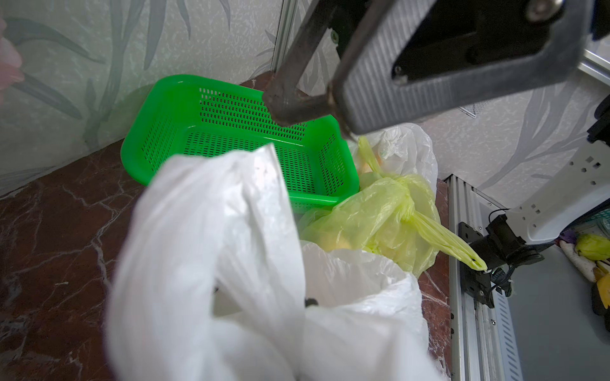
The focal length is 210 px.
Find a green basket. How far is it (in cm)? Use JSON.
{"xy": [202, 116], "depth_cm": 47.2}
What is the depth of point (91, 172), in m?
0.356
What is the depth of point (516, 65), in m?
0.061
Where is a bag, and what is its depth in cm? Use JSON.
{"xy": [386, 221], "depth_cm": 34.1}
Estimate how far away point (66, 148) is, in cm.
36.4
